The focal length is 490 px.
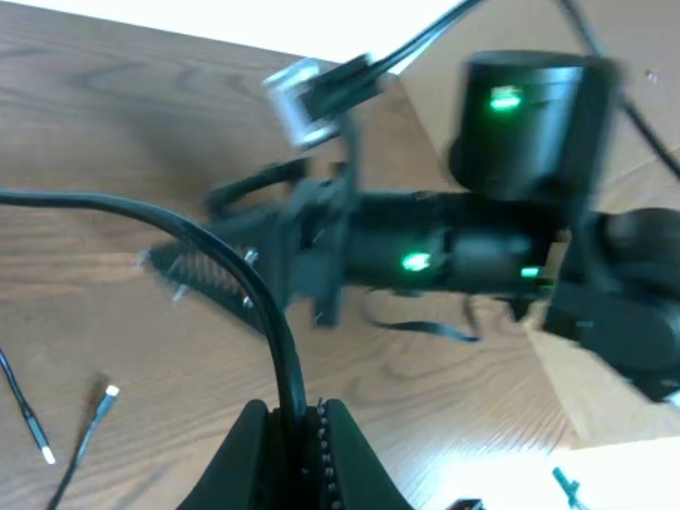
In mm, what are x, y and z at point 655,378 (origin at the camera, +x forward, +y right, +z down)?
(233, 143, 56)

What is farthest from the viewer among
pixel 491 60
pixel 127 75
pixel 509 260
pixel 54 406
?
pixel 127 75

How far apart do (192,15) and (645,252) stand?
63.3 cm

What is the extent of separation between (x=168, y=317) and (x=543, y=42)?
2.487 ft

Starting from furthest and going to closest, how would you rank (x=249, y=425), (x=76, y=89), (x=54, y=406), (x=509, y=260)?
(x=76, y=89), (x=54, y=406), (x=509, y=260), (x=249, y=425)

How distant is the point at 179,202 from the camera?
54.8cm

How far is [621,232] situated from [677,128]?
0.639 metres

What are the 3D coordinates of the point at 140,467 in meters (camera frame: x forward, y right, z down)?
(0.408, -0.175, 0.187)

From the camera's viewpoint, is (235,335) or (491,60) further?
(235,335)

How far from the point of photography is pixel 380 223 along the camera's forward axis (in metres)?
0.256

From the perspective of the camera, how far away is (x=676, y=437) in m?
0.817

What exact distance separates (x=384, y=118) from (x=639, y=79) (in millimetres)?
402

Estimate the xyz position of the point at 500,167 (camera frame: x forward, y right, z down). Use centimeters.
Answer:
(22.7, 7.2, -4.0)

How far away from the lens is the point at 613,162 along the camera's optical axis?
80.8cm

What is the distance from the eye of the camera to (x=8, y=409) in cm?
36.0

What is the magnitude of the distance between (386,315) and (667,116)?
50.7 cm

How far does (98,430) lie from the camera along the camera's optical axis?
15.66 inches

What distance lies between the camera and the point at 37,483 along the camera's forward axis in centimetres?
35.4

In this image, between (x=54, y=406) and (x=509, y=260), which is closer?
(x=509, y=260)

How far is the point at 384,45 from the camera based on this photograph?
3.042 ft

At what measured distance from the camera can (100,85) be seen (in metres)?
0.542

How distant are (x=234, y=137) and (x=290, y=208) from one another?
44.8cm

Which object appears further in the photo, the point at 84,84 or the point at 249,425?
the point at 84,84
